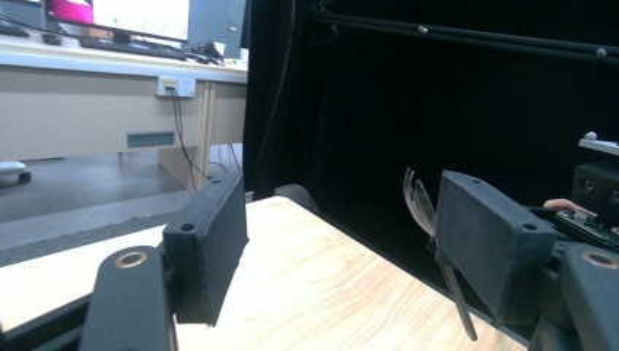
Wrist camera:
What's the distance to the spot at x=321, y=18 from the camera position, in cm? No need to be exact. 134 cm from the camera.
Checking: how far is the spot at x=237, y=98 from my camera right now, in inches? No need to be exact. The depth is 66 in.
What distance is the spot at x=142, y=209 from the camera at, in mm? Roughly 1549 mm.
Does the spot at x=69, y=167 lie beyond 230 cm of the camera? nope
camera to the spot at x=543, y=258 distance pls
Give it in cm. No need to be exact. 7 cm or so.
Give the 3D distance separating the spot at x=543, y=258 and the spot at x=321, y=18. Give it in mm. Somewhere around 1450 mm.
